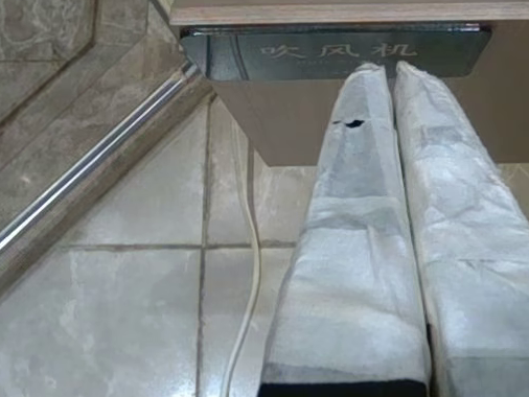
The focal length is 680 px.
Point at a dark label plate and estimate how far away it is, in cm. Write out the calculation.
Pixel: (261, 52)
Opposite edges: (187, 54), (481, 50)
Size in pixels = sqrt((481 - 187)^2 + (54 - 50)^2) = 294 px
Actual size ≈ 9.9 cm
Depth = focal length * actual size / size in pixels = 680 * 9.9 / 294 = 22.9 cm
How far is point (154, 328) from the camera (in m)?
0.61
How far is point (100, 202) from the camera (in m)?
0.64
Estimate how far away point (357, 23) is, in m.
0.21
